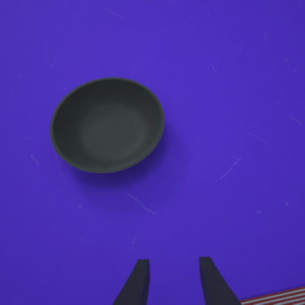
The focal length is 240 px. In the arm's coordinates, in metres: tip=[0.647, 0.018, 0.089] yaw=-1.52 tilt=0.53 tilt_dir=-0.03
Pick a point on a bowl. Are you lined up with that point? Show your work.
Bowl: at (106, 125)
Where the gripper would land: (171, 267)
Offset right in the picture ~ -0.061 m
Offset up in the picture ~ 0.133 m
Picture right, in the arm's axes = (cos(yaw), sin(yaw)) = (cos(-1.52), sin(-1.52)) = (0.051, -0.999)
Picture up, in the arm's axes = (-sin(yaw), cos(yaw)) = (0.999, 0.051)
Move = offset right * picture right + offset up * picture up = -0.061 * (0.051, -0.999) + 0.133 * (0.999, 0.051) = (0.130, 0.068) m
New position = tip + move = (0.647, 0.018) + (0.130, 0.068) = (0.777, 0.086) m
Length of the move = sqrt(0.130**2 + 0.068**2) = 0.147 m
Lined up (within 0.02 m)? 0.147 >= 0.02, so no
